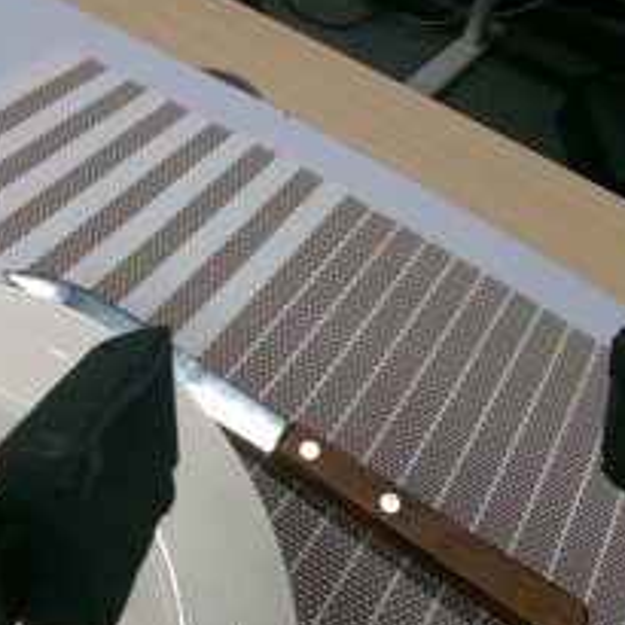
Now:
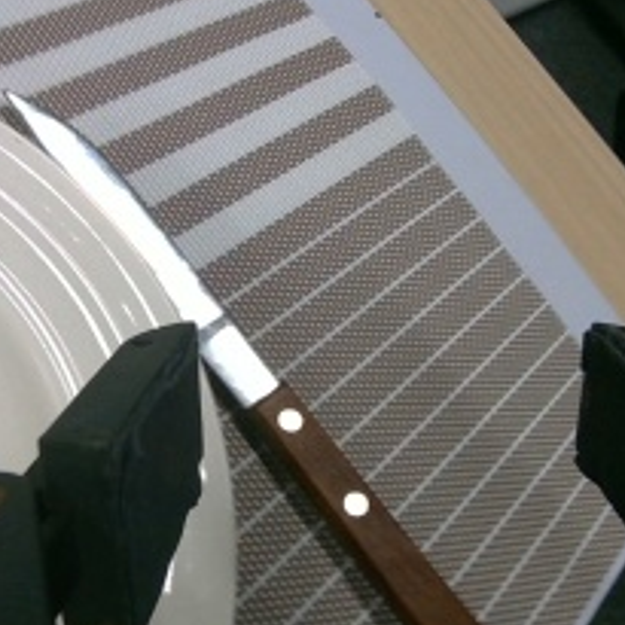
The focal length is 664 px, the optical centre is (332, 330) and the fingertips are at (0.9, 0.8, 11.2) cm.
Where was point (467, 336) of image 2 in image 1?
[447, 345]
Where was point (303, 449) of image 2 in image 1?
[328, 471]
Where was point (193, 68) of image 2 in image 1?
[149, 206]
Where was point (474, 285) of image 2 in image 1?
[442, 296]
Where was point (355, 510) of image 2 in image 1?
[391, 507]
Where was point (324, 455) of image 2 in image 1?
[348, 470]
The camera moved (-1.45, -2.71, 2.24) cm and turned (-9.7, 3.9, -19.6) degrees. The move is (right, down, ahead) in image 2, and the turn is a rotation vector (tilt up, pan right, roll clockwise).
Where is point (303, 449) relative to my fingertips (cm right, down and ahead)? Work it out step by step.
Match in image 1: (328, 471)
Lens distortion: small
Without the rotation = (328, 471) rotated by (9.7, -3.9, 19.6) degrees = (256, 342)
Parallax in y = 342 - 449 = -107 px
Pixels from centre = 342 - 330 = 12 px
Depth = (focal length · move down - pixels from centre · move ahead) / parallax = (664 · (-2.71) - 12 · 2.24) / (-107) = (-1799.44 - 26.88) / (-107) = -1826.32 / (-107) = 17.1 cm
Right of the camera = (x - centre x) · depth / focal length = (303 - 332) · 17.1 / 664 = -0.7 cm
Down from the camera = (y - centre y) · depth / focal length = (449 - 330) · 17.1 / 664 = 3.1 cm
From the fingertips = (right, down, depth) - fingertips = (-0.7, 3.1, 17.1) - (0.9, 0.8, 11.2) = (-1.6, 2.3, 5.9) cm
Between the fingers? no
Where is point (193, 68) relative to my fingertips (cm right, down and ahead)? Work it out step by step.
Match in image 1: (149, 206)
Lens distortion: small
Without the rotation = (149, 206) rotated by (9.7, -3.9, 19.6) degrees = (165, 15)
Parallax in y = 15 - 68 = -53 px
Pixels from centre = 15 - 330 = -315 px
Depth = (focal length · move down - pixels from centre · move ahead) / parallax = (664 · (-2.71) - (-315) · 2.24) / (-53) = (-1799.44 - (-705.6)) / (-53) = -1093.84 / (-53) = 20.6 cm
Right of the camera = (x - centre x) · depth / focal length = (193 - 332) · 20.6 / 664 = -4.3 cm
Down from the camera = (y - centre y) · depth / focal length = (68 - 330) · 20.6 / 664 = -8.1 cm
From the fingertips = (right, down, depth) - fingertips = (-4.3, -8.1, 20.6) - (0.9, 0.8, 11.2) = (-5.2, -8.9, 9.4) cm
Between the fingers? no
